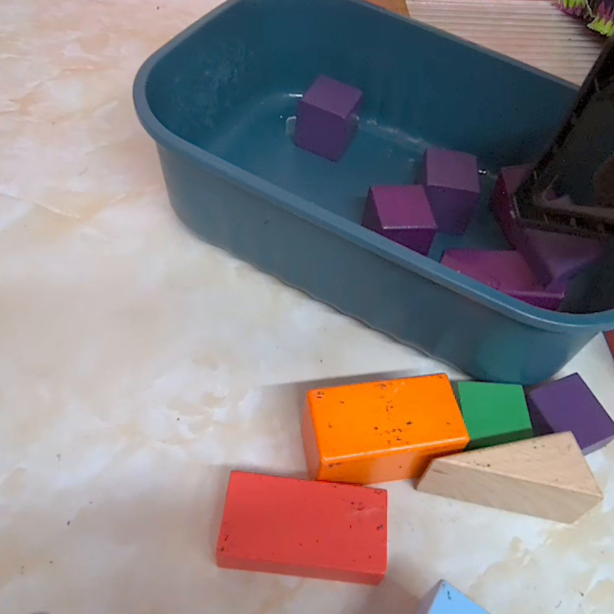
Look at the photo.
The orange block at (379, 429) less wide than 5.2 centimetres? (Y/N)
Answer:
Y.
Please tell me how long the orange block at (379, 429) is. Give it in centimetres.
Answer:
6.2 centimetres.
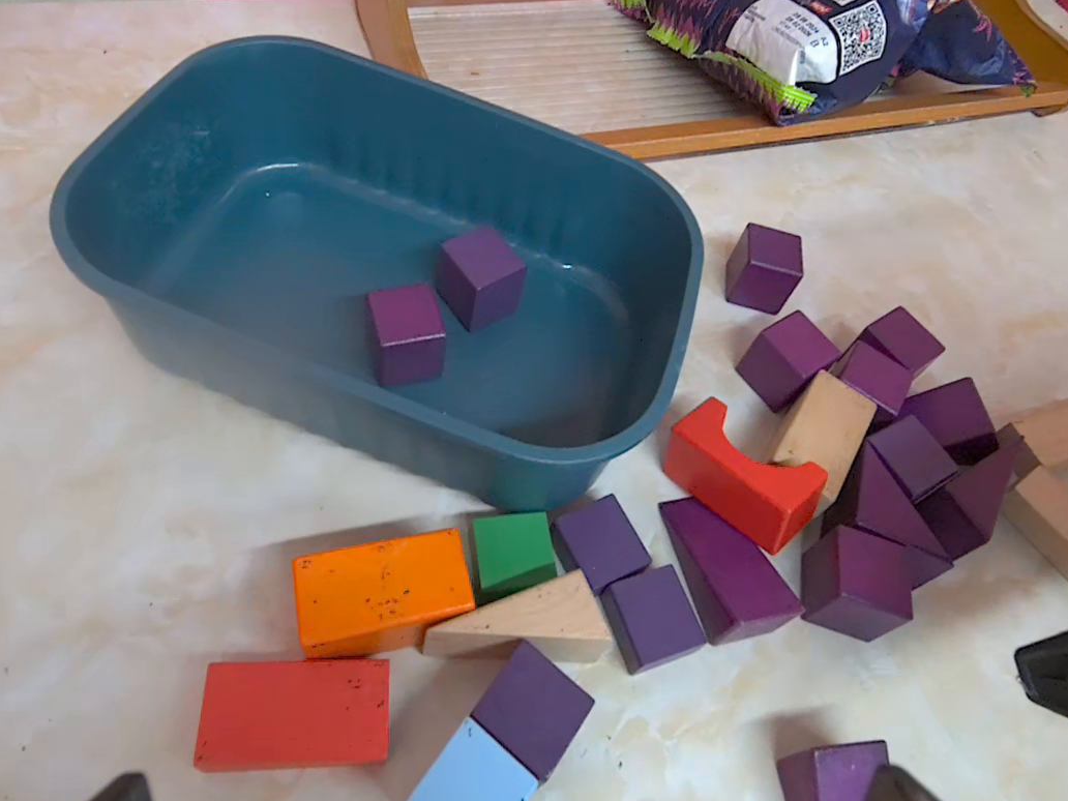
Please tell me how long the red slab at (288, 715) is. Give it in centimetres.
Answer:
5.9 centimetres.
